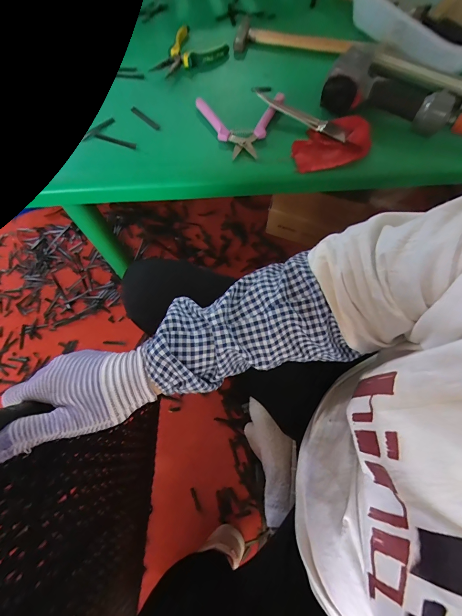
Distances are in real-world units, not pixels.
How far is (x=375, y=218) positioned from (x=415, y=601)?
0.919 feet

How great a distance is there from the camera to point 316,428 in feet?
1.16

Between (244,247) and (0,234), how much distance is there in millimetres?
782

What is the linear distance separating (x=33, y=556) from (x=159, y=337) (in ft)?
0.79

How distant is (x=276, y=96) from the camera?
501 mm

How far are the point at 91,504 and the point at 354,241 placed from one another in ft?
1.44

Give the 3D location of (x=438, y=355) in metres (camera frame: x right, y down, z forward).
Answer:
(0.136, 0.031, 0.196)

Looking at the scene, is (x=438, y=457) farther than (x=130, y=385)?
No

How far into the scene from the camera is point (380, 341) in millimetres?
278

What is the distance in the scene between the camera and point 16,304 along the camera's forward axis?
2.908 ft

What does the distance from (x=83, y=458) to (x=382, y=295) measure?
0.37m

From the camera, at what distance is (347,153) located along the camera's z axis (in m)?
0.47

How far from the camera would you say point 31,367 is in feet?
2.71

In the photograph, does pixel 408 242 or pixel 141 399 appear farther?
pixel 141 399

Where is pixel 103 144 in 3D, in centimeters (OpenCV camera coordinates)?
(-20.9, -26.8, 49.5)

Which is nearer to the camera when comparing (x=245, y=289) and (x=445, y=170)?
(x=245, y=289)

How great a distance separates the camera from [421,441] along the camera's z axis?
0.665 ft

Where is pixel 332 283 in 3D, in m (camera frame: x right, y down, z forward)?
(0.092, -0.022, 0.271)

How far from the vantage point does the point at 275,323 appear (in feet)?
0.91

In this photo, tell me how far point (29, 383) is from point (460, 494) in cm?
33.2

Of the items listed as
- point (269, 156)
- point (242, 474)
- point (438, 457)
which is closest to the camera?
point (438, 457)

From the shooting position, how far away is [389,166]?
0.47 metres

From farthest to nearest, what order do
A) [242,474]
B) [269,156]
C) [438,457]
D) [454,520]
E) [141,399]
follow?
[242,474] → [269,156] → [141,399] → [438,457] → [454,520]
